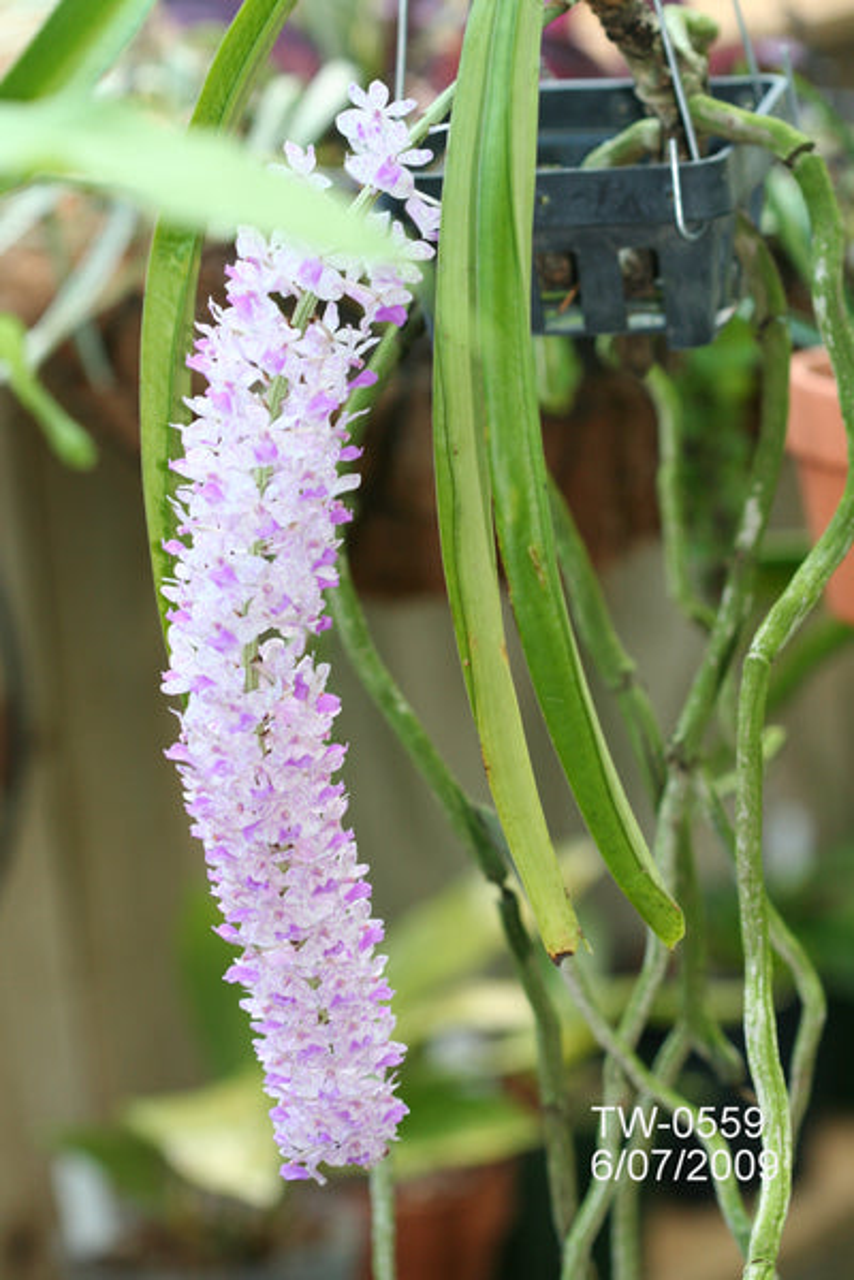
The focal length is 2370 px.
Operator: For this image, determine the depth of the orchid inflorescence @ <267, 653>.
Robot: Around 0.713 m.
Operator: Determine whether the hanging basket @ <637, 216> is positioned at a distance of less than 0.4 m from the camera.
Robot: Nope.
